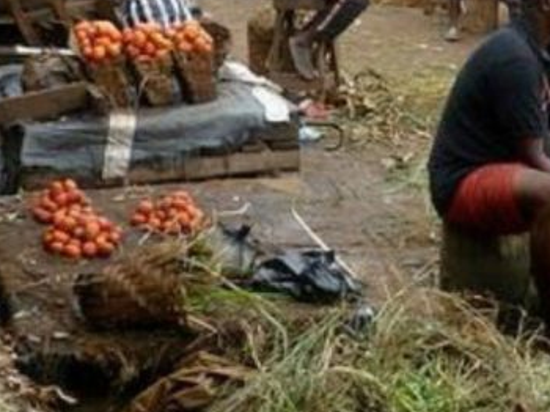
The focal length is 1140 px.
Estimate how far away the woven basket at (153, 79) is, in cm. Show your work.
Edges: (151, 58), (164, 106)
Physical span ~ 27.0 cm
Span in pixels = sqrt((164 - 151)**2 + (106 - 58)**2) = 50 px
Depth = focal length * physical span / span in pixels = 1140 * 27.0 / 50 = 615.6 cm
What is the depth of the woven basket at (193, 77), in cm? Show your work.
Edges: (195, 54), (195, 103)
Physical span ~ 27.2 cm
Span in pixels = 103 - 54 = 49 px
Depth = focal length * physical span / span in pixels = 1140 * 27.2 / 49 = 632.8 cm
